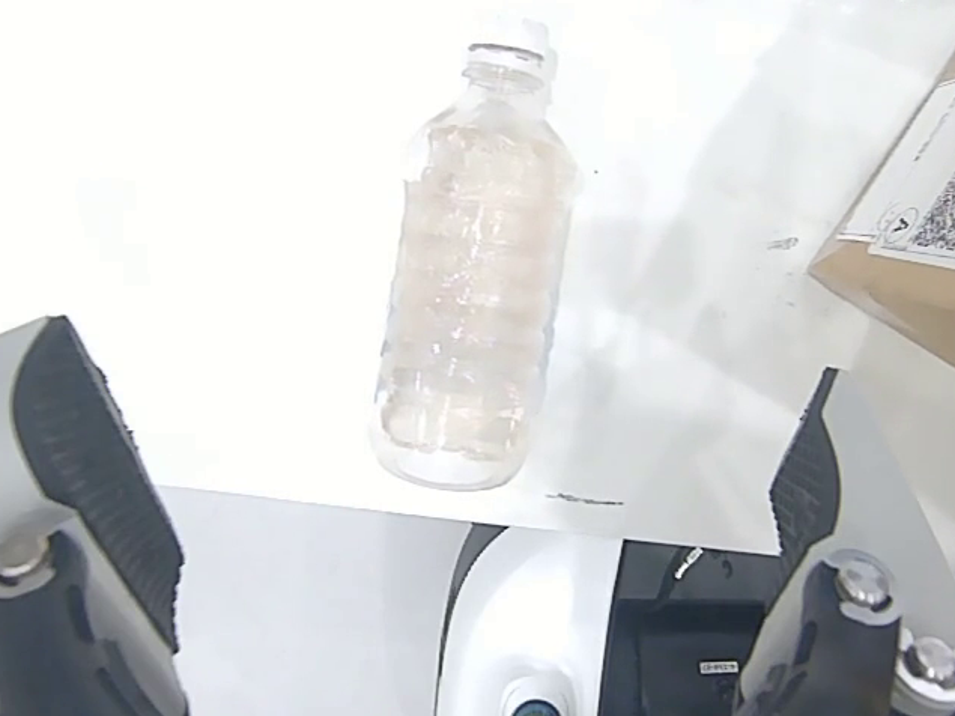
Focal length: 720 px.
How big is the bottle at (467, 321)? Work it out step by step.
Actual size ~ 20.1 cm
Edge pixels: (439, 490), (519, 21)
Size in the image = sqrt((519 - 439)**2 + (490 - 21)**2) = 476 px
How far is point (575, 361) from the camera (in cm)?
32.9
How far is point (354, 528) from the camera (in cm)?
103.4
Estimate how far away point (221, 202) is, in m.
0.32
